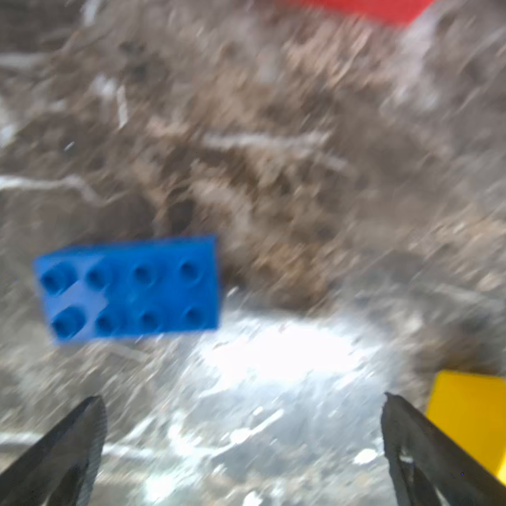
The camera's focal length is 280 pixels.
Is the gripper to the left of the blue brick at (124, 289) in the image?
no

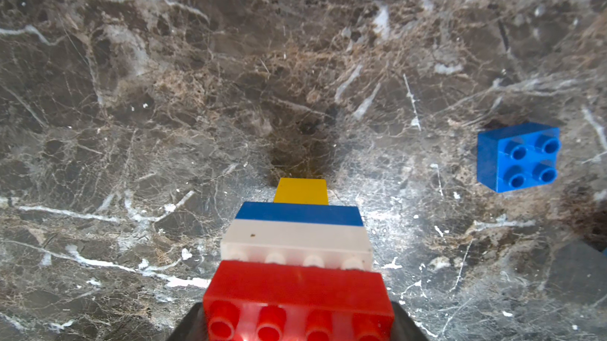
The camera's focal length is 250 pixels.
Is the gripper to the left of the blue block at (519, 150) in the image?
yes

